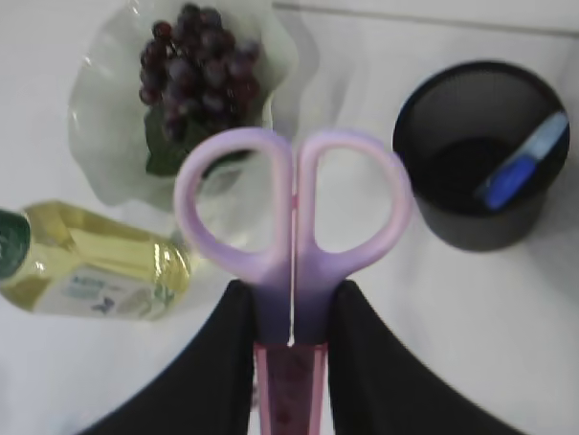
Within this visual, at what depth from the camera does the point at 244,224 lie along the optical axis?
39.6 centimetres

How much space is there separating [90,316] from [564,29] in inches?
15.45

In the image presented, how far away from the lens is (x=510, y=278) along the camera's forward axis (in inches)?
12.11

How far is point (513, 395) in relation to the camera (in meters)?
0.29

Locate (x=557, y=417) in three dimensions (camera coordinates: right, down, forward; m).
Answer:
(0.157, 0.117, 0.281)

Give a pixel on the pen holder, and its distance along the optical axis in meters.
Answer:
[481, 170], 0.324 meters

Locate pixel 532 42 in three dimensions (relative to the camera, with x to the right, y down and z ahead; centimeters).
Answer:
(17.6, -12.7, 33.6)

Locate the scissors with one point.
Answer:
(292, 223)

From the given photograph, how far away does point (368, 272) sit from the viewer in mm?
345

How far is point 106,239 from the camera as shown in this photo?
326 mm

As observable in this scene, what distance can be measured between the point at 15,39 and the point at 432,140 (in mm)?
543

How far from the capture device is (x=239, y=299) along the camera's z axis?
0.345 feet

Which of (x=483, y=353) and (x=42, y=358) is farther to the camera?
(x=42, y=358)

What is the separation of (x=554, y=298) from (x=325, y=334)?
24.0 centimetres

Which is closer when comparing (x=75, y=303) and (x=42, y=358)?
(x=75, y=303)

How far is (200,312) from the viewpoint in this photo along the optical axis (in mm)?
393

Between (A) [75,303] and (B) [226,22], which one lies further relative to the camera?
(B) [226,22]

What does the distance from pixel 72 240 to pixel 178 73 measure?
0.514 ft

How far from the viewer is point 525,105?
25.1 cm
